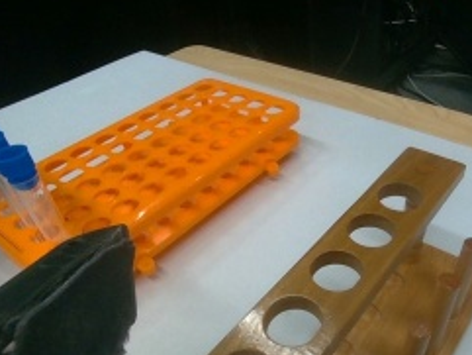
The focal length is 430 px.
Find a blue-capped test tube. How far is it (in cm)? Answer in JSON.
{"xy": [12, 159], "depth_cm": 20.6}
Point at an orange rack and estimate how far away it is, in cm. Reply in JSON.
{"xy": [151, 173], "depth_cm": 30.9}
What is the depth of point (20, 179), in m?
0.213
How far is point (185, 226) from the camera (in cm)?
30.9
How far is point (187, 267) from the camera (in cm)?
30.3
